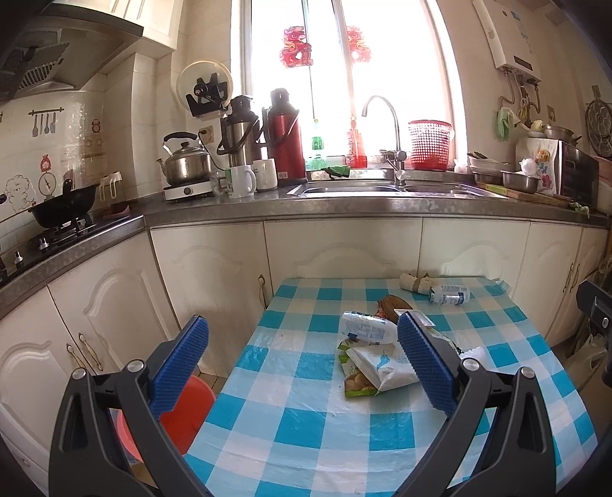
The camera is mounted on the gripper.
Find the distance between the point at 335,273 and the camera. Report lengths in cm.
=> 61.3 cm
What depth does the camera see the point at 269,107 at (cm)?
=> 79.4 cm
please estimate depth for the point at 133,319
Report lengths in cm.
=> 57.8 cm
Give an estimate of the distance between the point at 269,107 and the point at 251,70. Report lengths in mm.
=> 485 mm
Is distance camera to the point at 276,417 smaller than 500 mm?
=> yes
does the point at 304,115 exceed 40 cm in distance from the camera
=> yes
